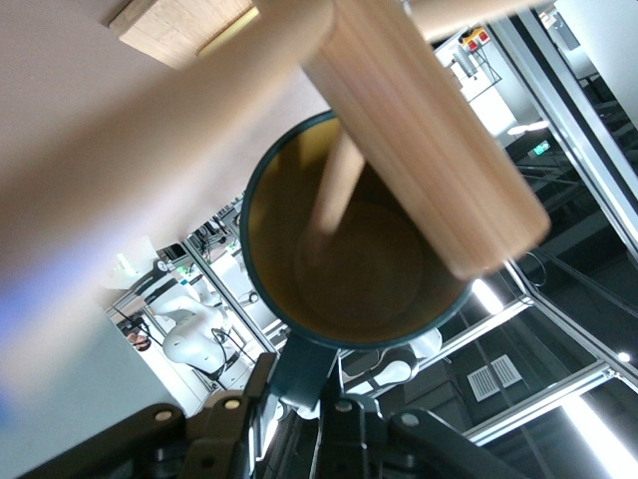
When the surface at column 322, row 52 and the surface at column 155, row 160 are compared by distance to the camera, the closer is the surface at column 322, row 52.
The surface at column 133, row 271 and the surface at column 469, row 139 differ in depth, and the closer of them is the surface at column 469, row 139.
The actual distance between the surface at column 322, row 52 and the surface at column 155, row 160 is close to 52mm.
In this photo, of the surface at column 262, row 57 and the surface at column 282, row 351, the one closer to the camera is the surface at column 262, row 57.
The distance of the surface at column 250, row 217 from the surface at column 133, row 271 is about 1132mm.
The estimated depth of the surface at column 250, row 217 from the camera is 133mm.
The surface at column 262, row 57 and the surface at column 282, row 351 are 97mm apart.
